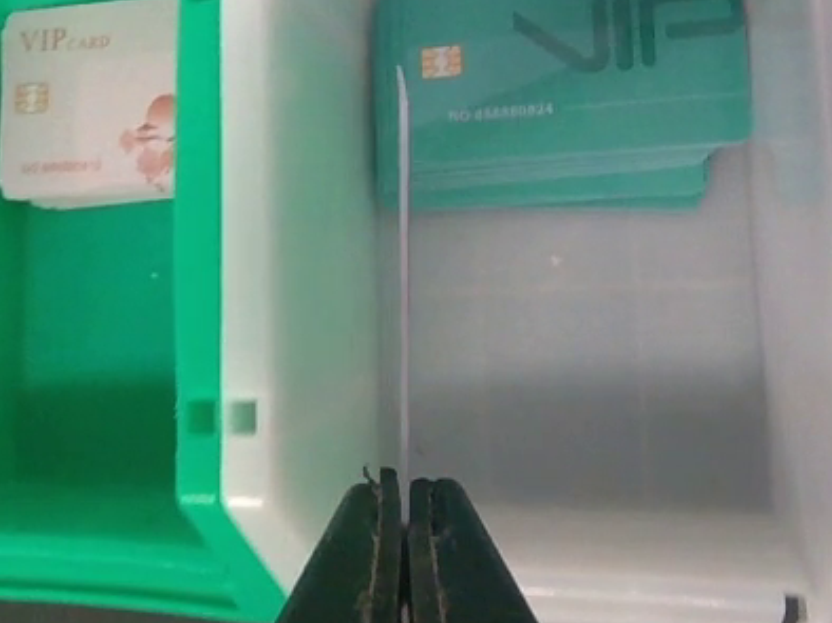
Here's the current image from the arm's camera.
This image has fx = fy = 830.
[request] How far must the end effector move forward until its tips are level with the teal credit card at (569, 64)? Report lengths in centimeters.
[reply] 13.7 centimeters
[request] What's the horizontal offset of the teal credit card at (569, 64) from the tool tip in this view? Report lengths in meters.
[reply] right by 0.043 meters
